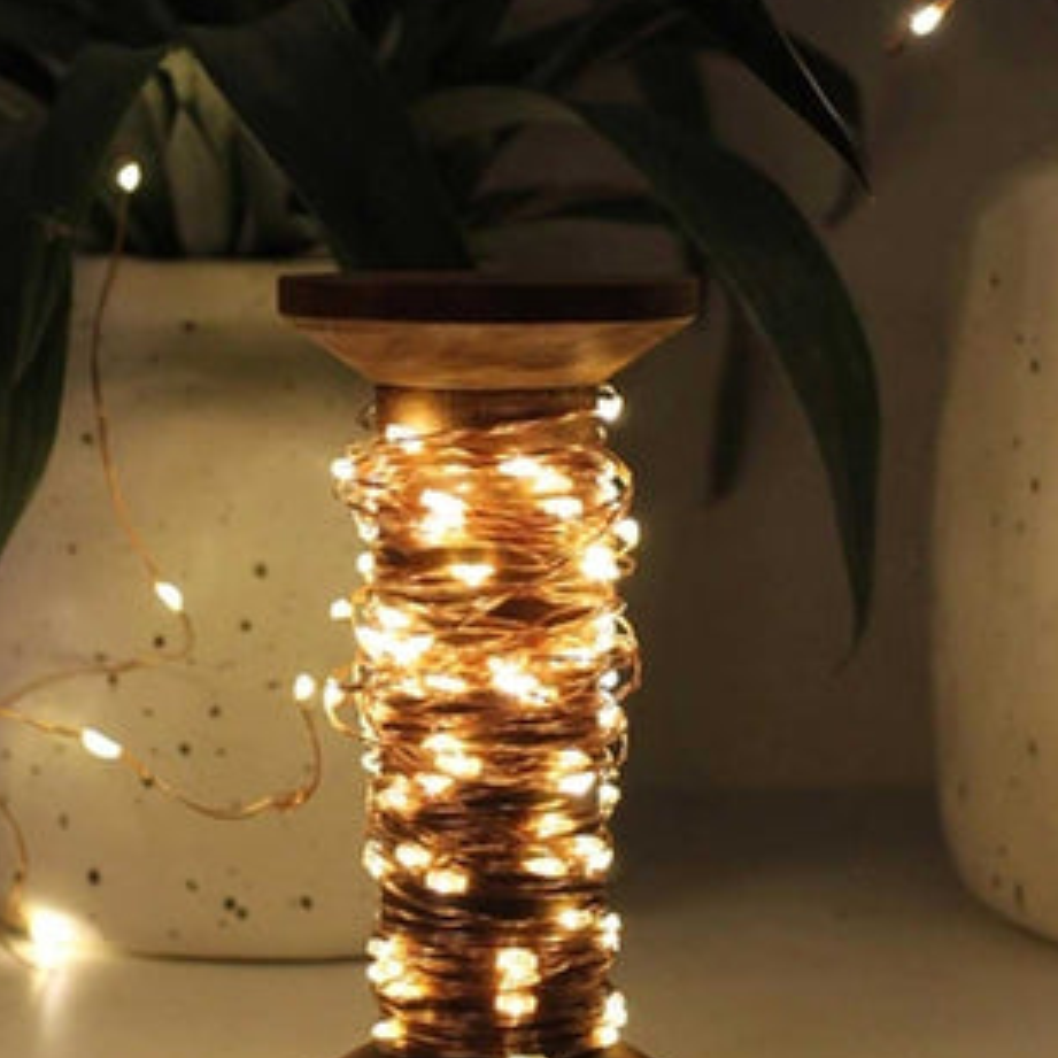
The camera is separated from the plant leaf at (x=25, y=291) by 82 cm.
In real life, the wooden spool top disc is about 7 cm long.
